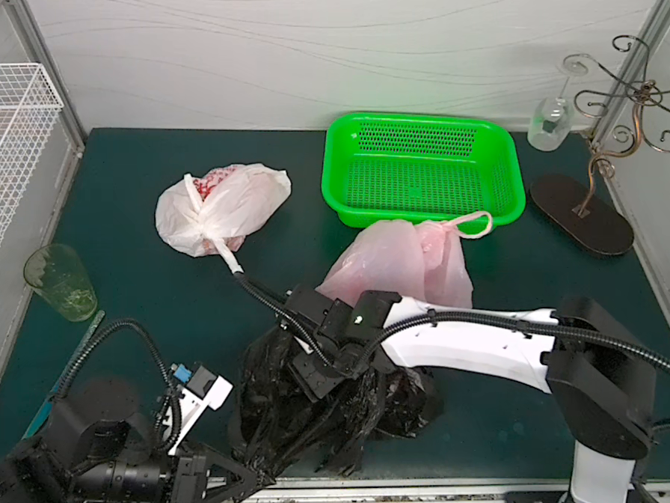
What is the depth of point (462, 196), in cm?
112.9
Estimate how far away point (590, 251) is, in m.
1.03
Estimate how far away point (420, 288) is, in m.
0.88
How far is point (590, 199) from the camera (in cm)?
105.4
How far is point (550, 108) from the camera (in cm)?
95.4
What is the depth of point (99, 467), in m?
0.52
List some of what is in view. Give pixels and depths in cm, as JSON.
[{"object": "clear glass bottle", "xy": [552, 123], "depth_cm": 98.3}, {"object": "metal hook stand", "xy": [557, 200], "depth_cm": 109.7}, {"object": "white plastic bag", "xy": [209, 213], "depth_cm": 95.1}, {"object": "green plastic basket", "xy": [377, 166], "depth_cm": 118.1}]
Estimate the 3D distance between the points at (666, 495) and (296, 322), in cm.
61.1
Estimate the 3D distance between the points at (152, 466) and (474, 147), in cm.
86.8
